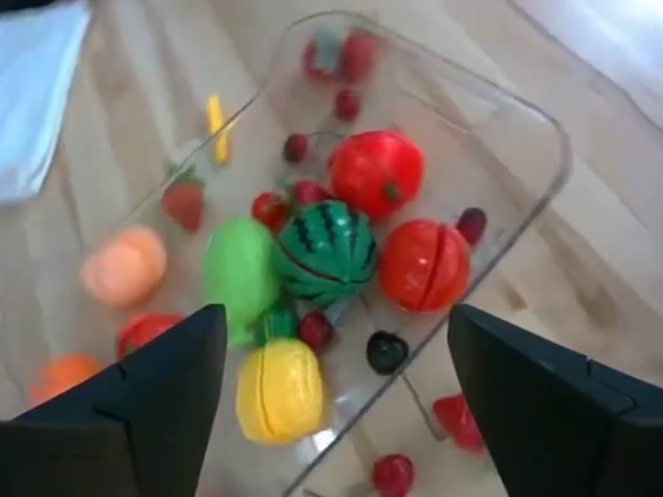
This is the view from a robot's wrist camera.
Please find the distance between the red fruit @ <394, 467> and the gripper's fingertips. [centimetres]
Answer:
around 16.6cm
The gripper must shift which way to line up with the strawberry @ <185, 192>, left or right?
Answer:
left
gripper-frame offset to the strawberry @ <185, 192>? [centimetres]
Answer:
left: 10.0cm, down: 2.2cm, forward: 22.5cm
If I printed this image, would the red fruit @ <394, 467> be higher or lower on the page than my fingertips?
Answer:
lower
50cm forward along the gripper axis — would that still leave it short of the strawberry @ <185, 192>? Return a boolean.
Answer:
false
